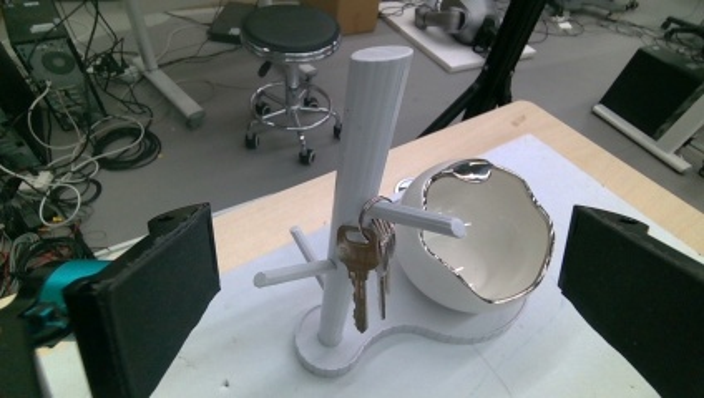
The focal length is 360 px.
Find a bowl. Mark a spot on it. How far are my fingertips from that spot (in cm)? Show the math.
Where the fingertips would meet: at (382, 222), depth: about 11.4 cm
Bowl: at (477, 271), depth: about 34.5 cm
Ahead = object depth - fingertip depth = 34.5 - 11.4 = 23.1 cm
Right of the fingertips: about 11.0 cm
Down from the fingertips: about 6.2 cm
Total distance = sqrt(ahead^2 + right^2 + down^2) = sqrt(23.1^2 + 11.0^2 + 6.2^2) = 26.3 cm
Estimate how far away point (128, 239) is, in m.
1.096
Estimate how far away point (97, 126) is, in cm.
134.4
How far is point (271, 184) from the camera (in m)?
1.310
